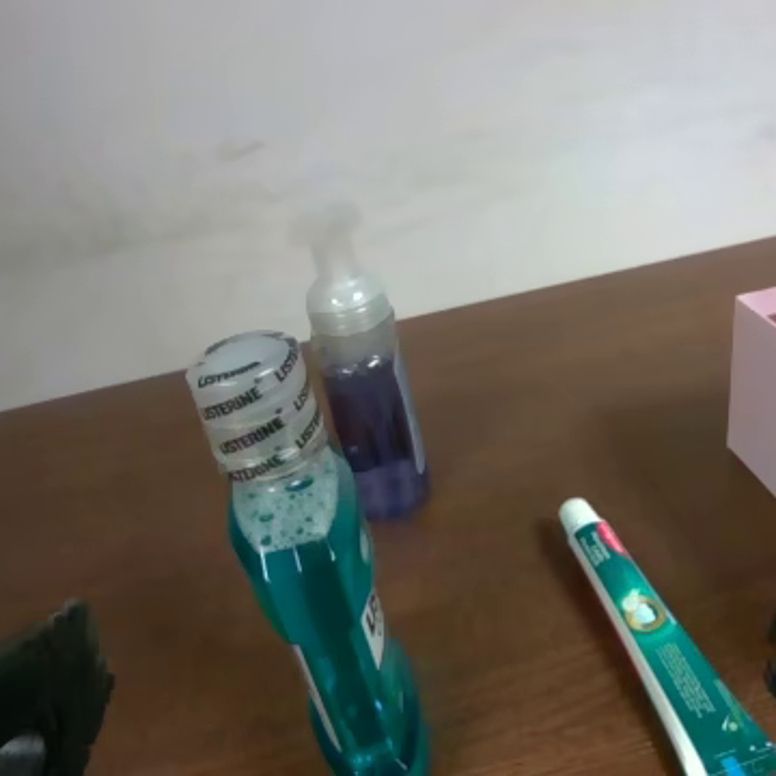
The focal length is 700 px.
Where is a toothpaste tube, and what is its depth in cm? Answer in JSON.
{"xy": [725, 746], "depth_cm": 23.8}
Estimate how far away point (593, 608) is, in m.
0.310
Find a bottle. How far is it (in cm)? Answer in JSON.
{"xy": [298, 529], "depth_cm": 18.5}
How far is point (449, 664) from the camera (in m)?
0.297
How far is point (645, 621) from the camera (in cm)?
28.0
